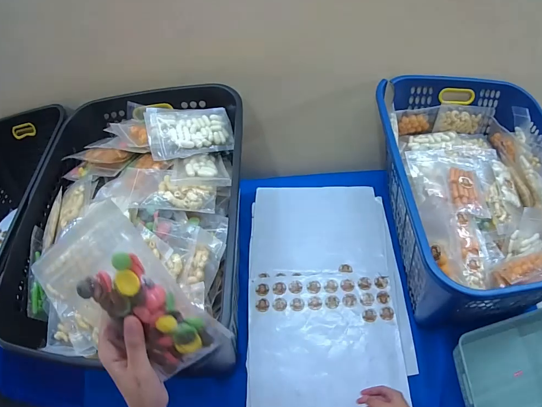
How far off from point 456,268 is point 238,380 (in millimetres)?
481

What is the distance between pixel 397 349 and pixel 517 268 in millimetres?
302

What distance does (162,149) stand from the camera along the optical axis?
573 millimetres

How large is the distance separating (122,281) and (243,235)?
614 mm

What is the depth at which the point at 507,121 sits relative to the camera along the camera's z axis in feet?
2.347

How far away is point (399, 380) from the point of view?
22.87 inches

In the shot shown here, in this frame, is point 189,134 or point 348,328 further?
point 348,328

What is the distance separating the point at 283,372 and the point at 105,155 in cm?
55.9

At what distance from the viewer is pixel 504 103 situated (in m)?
0.702

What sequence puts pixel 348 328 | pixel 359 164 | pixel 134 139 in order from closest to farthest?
1. pixel 134 139
2. pixel 348 328
3. pixel 359 164

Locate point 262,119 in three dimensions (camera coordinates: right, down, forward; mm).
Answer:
(-26, -210, 833)

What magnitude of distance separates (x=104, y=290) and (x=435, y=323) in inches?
23.38

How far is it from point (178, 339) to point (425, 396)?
54.3cm

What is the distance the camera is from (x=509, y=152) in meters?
0.688

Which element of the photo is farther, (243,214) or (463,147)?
(243,214)

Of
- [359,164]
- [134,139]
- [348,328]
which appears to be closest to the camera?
[134,139]

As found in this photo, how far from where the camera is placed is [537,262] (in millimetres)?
463

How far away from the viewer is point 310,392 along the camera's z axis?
0.599 metres

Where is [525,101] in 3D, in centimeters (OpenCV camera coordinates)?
(63.9, -26.8, 64.5)

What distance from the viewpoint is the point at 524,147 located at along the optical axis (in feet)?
2.119

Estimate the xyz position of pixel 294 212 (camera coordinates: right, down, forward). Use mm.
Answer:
(62, 24, 881)

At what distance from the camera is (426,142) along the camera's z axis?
0.737 metres
